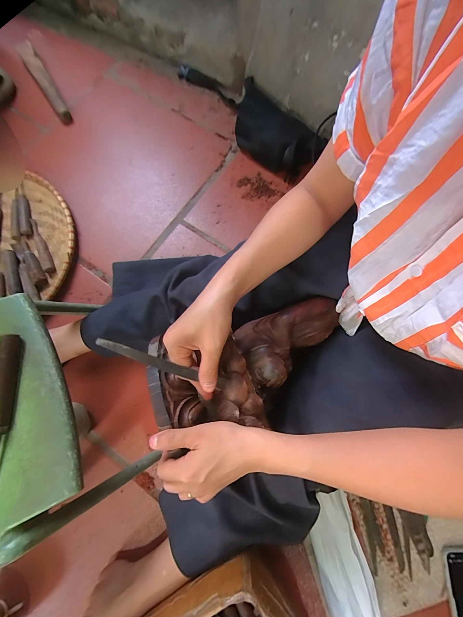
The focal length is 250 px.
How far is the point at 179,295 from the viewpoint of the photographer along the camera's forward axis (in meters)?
0.448

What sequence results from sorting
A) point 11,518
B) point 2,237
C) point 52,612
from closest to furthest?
point 11,518 → point 52,612 → point 2,237

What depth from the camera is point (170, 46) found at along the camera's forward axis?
0.714 meters

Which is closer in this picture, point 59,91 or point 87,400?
point 87,400

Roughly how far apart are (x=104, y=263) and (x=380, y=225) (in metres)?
0.577

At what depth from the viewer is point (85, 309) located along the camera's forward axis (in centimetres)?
50.2

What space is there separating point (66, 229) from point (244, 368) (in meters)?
0.579

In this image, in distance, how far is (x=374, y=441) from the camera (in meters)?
0.254

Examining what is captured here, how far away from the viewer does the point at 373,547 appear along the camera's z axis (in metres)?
0.465

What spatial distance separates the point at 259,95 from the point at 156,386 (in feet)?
2.412

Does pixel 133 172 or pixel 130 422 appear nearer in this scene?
pixel 130 422

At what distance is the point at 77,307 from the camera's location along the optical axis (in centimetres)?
48.6

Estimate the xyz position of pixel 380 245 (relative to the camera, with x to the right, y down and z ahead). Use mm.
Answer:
(155, -66, 264)

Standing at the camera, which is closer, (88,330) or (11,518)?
(11,518)

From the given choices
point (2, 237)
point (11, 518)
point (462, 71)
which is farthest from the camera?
point (2, 237)

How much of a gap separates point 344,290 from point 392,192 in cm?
17.8

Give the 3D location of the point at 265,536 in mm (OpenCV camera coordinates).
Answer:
(52, 350, 391)

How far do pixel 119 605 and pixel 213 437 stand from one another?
0.372 metres

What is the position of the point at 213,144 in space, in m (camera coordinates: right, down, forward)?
(-0.049, -0.444, 0.690)

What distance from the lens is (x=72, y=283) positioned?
0.601 m

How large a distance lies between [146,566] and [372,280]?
57.4 centimetres

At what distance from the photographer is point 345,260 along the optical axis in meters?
0.369

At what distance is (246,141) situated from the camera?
653 millimetres
